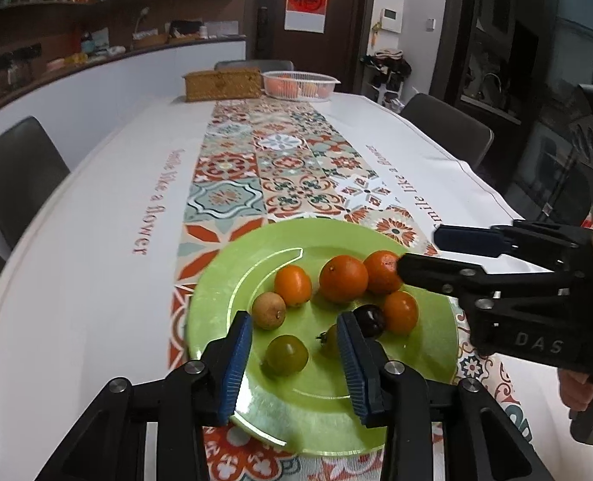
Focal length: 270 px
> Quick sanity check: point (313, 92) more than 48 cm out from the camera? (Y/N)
Y
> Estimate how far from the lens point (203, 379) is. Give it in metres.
approximately 0.072 m
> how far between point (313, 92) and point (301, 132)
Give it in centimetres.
approximately 36.3 cm
